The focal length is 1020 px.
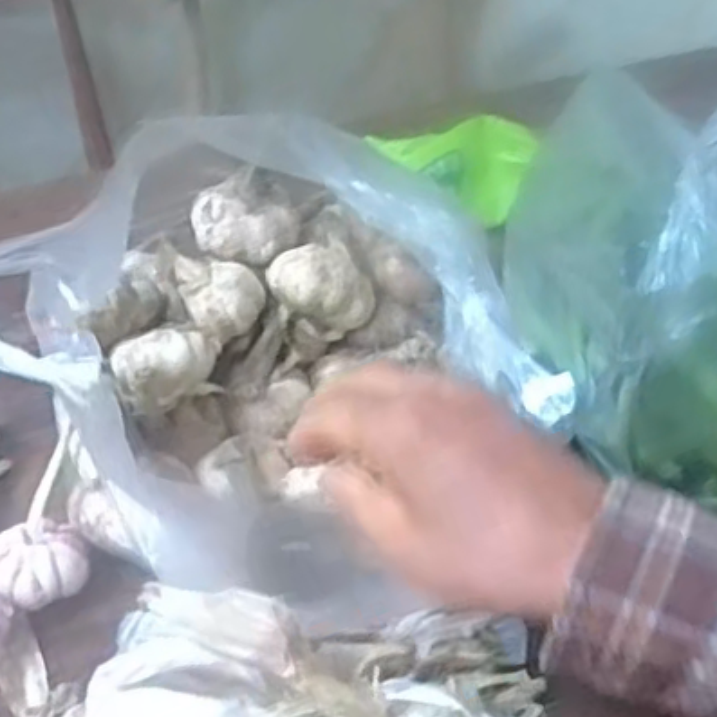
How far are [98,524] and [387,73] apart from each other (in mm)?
1185

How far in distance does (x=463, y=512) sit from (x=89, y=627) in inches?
9.21

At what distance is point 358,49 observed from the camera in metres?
1.512

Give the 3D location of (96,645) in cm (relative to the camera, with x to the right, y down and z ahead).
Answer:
(-11.9, 13.1, 46.5)

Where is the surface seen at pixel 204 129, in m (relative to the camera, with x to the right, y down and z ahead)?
(-0.068, -0.102, 0.467)

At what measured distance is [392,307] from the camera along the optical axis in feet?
1.857

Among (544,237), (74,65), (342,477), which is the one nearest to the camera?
(342,477)

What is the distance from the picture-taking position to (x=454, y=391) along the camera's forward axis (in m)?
0.343

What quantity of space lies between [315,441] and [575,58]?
120.6cm

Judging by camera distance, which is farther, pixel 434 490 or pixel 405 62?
pixel 405 62

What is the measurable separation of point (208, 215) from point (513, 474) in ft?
0.934

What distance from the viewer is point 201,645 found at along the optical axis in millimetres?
374

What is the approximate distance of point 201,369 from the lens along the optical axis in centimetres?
49.9

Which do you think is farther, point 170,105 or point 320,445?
point 170,105

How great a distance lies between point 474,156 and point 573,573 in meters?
0.471

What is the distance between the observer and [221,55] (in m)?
1.424

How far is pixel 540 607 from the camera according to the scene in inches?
12.03

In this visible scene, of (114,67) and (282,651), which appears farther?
(114,67)

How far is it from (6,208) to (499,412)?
0.499 metres

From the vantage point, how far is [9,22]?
131.4 cm

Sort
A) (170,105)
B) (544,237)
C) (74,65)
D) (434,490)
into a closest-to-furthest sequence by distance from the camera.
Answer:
1. (434,490)
2. (544,237)
3. (74,65)
4. (170,105)

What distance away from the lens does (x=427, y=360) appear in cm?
51.0

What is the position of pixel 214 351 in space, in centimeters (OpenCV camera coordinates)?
(-7.1, -0.3, 50.8)
